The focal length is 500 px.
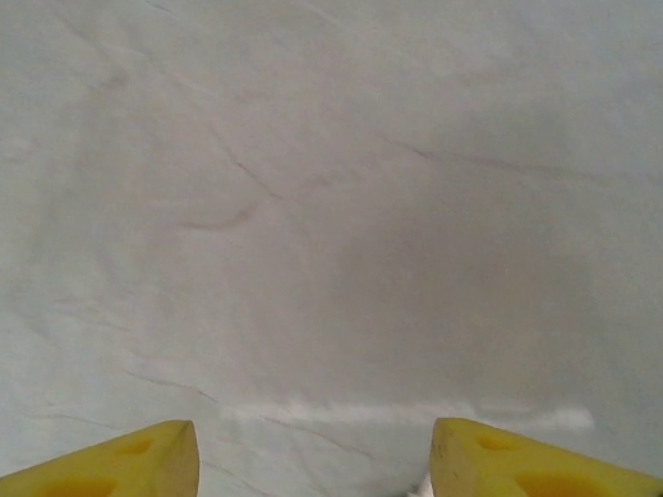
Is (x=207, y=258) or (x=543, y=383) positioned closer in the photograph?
(x=543, y=383)

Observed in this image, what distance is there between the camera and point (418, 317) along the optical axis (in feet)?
0.418

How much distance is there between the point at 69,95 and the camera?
0.479ft

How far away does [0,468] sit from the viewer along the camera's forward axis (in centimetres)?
18.3

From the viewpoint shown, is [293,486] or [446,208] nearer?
[446,208]

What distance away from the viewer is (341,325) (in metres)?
0.134

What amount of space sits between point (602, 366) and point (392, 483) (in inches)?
2.44

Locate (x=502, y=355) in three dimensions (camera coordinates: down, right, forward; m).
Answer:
(0.026, 0.041, 0.123)

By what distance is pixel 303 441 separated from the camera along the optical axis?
143 mm

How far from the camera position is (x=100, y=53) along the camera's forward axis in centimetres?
14.1

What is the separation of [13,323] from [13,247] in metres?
0.028

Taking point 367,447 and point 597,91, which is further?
point 367,447

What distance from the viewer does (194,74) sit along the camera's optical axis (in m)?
0.134

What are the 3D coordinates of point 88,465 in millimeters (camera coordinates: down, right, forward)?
(32, -35, 71)

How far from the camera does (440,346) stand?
0.127 meters

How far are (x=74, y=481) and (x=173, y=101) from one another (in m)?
0.101

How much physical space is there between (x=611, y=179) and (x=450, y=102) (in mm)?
38

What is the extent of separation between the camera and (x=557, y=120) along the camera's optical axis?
0.112 metres

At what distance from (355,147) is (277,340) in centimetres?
5.7

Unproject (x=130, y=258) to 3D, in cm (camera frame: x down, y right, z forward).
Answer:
(0.3, -6.1, 14.9)
